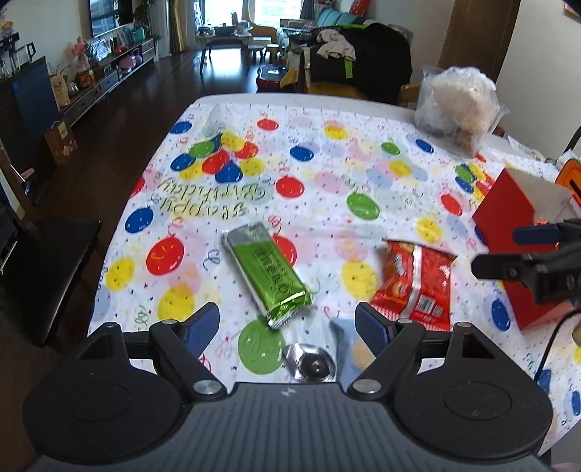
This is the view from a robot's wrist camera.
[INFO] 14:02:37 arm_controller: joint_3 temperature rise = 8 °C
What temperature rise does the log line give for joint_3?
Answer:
8 °C
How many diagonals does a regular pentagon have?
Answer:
A regular pentagon has five diagonals.
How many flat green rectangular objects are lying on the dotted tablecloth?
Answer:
Just one
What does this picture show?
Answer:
A robot gripper is held over a table with a colourful polka-dot cloth and a few objects on it.
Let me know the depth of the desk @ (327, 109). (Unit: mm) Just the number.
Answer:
546
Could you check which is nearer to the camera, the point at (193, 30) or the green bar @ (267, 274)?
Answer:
green bar @ (267, 274)
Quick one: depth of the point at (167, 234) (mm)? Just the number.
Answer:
302
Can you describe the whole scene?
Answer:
A table covered with a white cloth with coloured dots stands in a room with a dark floor, and several objects are spread on it. Black gripper parts fill the bottom of the view and reach in from the right. Chairs and other furniture can be seen in the background near a bright window.
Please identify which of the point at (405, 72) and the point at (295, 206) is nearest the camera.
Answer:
point at (295, 206)
